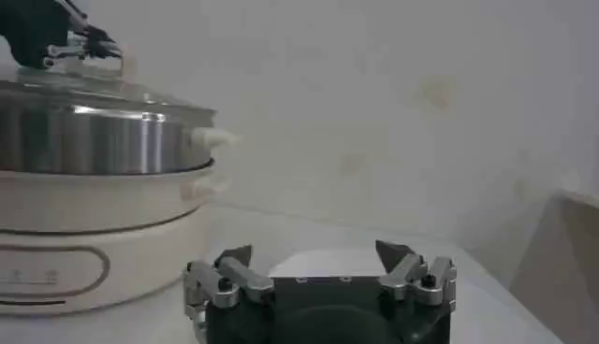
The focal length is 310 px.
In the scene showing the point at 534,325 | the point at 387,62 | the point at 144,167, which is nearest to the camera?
the point at 144,167

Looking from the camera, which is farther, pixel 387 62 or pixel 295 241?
pixel 387 62

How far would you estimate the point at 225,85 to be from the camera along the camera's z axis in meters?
0.676

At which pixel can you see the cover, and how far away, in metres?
[94,90], 0.285 metres

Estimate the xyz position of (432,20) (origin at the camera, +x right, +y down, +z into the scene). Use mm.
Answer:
(266, -316, 612)

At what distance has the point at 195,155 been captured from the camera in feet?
1.212

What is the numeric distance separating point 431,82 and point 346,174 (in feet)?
0.860

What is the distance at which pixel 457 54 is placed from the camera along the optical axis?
620 millimetres

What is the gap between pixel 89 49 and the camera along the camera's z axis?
0.342 meters

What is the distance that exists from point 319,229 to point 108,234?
42.0cm

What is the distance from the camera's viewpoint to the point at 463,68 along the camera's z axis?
625 millimetres

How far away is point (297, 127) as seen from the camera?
0.677m

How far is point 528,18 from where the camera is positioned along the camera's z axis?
59.6 cm

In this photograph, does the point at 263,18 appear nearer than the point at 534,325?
No

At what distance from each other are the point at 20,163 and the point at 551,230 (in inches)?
35.79

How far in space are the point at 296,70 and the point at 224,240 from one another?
15.00 inches

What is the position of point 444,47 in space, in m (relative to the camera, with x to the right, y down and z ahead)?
(0.292, -0.265, 0.620)

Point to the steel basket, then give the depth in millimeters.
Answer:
(103, 140), 282 millimeters

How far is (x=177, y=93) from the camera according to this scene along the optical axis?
689 millimetres
